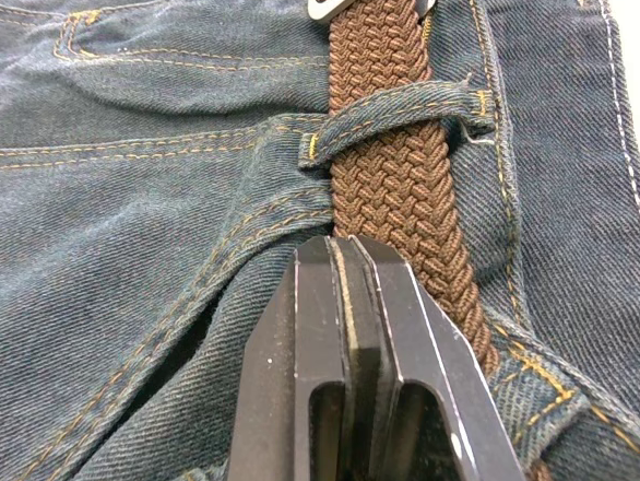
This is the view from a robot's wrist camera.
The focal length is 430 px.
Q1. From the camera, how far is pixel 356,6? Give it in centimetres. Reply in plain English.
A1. Relative to the camera, pixel 356,6 sits at a depth of 13.1 centimetres.

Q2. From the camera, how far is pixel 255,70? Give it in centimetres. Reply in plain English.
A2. Relative to the camera, pixel 255,70 sits at a depth of 13.9 centimetres.

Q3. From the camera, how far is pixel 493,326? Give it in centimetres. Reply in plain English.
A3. Relative to the camera, pixel 493,326 sits at a depth of 8.4 centimetres.

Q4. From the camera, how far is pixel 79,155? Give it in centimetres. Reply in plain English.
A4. Relative to the camera, pixel 79,155 sits at a depth of 13.9 centimetres.

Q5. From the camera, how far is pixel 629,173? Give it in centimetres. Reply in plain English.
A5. Relative to the camera, pixel 629,173 sits at a depth of 10.2 centimetres.

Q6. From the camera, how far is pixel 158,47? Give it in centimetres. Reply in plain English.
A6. Relative to the camera, pixel 158,47 sits at a depth of 15.0 centimetres.

